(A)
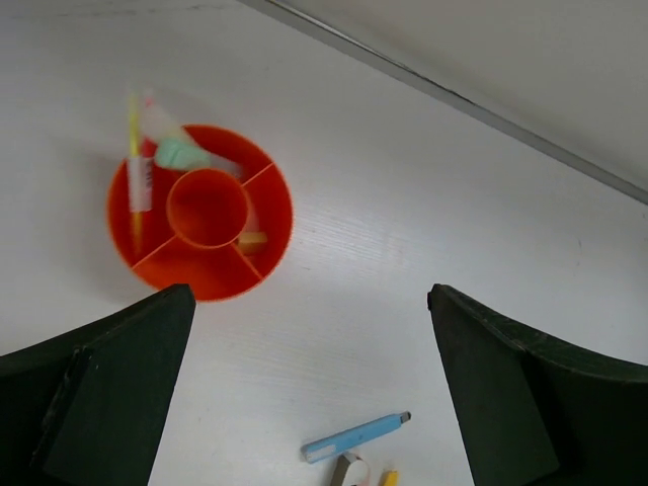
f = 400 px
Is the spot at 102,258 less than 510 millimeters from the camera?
Yes.
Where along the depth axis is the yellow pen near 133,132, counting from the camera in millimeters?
The camera is 289 millimeters from the yellow pen near 133,132.
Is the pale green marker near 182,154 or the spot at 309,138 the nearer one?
The pale green marker near 182,154 is in front.
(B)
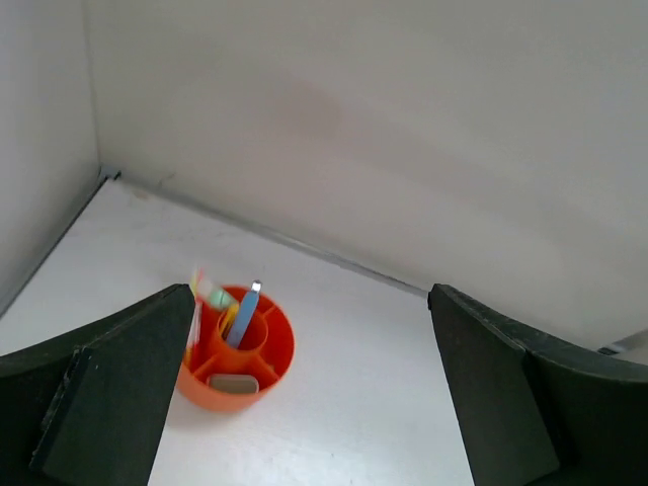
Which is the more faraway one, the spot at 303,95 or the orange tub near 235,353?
I'd go with the spot at 303,95.
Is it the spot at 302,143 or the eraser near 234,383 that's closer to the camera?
The eraser near 234,383 is in front.
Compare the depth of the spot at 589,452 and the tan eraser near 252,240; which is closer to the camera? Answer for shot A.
Should be the spot at 589,452.
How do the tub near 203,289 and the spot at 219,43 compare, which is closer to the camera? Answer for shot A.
The tub near 203,289 sits closer.
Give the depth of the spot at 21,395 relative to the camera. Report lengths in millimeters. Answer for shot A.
Close to 67 millimeters.
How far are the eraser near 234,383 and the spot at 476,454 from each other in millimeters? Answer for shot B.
Roughly 423 millimeters.
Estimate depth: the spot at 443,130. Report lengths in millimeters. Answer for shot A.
That's 542 millimeters.
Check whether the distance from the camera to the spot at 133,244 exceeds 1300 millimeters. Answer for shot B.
No.
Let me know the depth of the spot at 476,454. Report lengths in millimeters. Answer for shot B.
Close to 107 millimeters.
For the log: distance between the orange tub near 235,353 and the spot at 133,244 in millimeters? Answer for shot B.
It comes to 278 millimeters.
